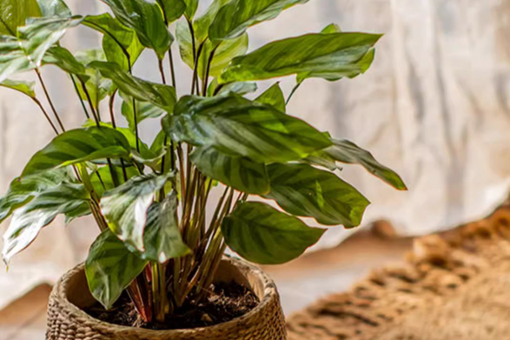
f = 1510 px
I'd like the real length of the cluster of stems, please. (in meters) No need to be exact. 0.2 m
Please estimate the real-world length of the planter rim, taking its longest visible dimension. (in meters) No need to be exact. 0.2 m
Planning a pinch grasp: is the cluster of stems narrower than the 0.052 m finger gap? No
